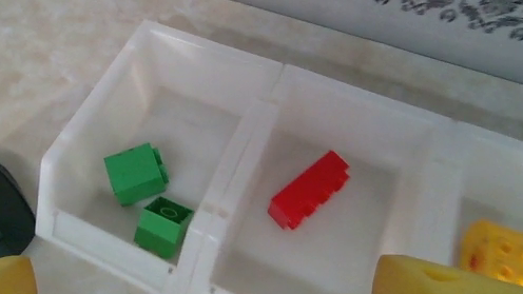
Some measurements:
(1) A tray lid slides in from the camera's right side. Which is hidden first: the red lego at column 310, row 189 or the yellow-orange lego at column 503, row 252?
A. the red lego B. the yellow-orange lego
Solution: B. the yellow-orange lego
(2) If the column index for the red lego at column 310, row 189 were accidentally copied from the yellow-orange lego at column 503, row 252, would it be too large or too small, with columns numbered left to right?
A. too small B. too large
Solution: B. too large
